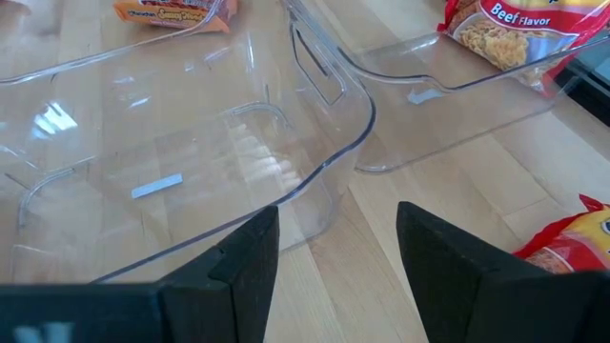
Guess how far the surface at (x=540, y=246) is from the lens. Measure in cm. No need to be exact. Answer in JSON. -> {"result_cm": 19}
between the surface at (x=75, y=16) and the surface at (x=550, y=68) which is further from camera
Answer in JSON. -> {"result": "surface at (x=75, y=16)"}
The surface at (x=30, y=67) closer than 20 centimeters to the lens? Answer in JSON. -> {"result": false}
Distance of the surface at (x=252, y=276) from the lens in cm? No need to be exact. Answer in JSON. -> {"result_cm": 7}
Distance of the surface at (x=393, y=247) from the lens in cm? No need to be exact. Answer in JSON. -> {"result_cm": 22}
